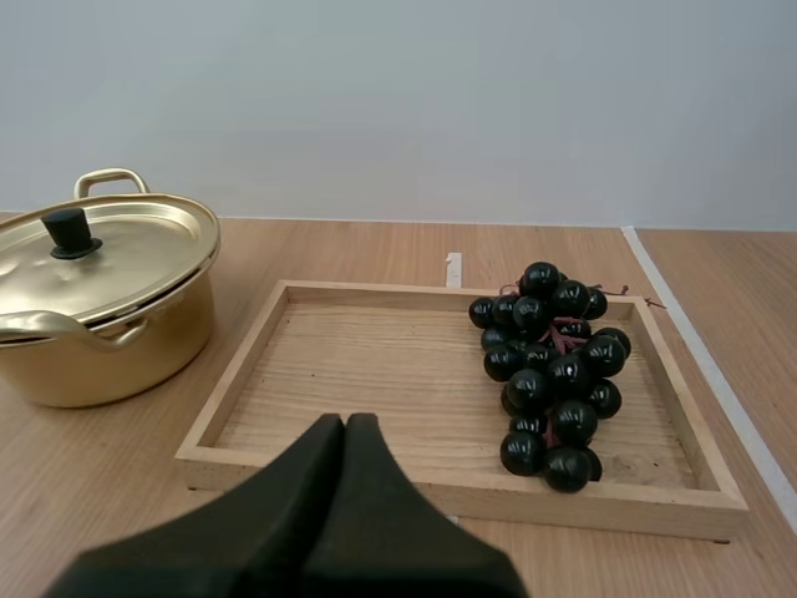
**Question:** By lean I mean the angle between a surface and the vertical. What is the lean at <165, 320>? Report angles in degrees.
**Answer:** 17 degrees

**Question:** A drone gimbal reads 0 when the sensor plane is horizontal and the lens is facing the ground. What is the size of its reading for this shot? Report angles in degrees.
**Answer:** 55 degrees

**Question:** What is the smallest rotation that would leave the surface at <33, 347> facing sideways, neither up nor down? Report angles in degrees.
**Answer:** 25 degrees

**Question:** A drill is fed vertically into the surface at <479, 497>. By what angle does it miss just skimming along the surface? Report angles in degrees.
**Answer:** 5 degrees

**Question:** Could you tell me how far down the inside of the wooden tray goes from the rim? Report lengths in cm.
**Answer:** 1.6 cm

